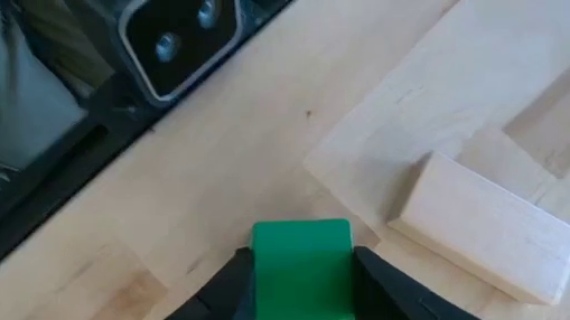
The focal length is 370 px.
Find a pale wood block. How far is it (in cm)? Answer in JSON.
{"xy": [464, 217], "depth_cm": 13.0}
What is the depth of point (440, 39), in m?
0.156
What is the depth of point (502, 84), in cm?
15.3
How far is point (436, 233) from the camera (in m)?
0.129
